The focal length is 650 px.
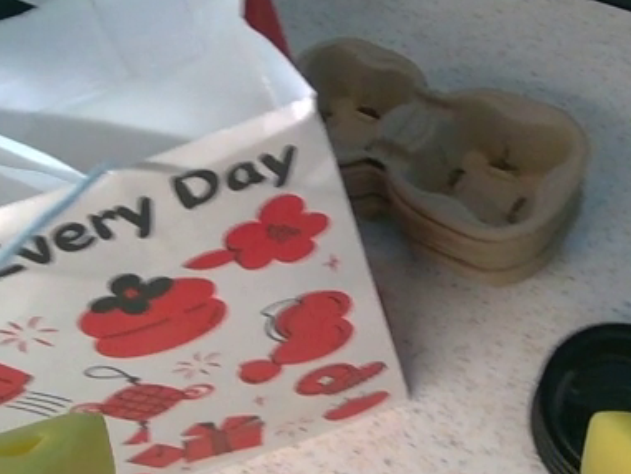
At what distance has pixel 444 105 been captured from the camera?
410 millimetres

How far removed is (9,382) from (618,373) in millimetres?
299

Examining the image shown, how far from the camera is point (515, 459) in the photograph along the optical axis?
1.237 feet

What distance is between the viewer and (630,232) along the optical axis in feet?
1.423

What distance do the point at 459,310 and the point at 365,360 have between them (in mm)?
113

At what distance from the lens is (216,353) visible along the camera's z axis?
298 mm

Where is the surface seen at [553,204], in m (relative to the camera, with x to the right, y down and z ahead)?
(0.131, -0.018, 0.350)

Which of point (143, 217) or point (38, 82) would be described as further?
point (38, 82)

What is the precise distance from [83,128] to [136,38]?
2.30 inches

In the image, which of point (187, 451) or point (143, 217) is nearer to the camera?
point (143, 217)

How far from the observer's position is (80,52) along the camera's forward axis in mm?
284

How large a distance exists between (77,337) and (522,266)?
243 mm

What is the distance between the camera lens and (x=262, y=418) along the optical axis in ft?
1.204

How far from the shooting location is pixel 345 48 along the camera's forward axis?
1.495ft

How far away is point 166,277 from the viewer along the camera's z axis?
246 millimetres

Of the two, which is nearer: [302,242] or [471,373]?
[302,242]

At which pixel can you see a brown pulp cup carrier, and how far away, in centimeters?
(469, 154), 42.4 centimeters

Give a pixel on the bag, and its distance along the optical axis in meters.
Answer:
(103, 247), 0.224 meters

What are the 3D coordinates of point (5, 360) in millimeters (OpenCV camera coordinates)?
(-121, 48, 259)
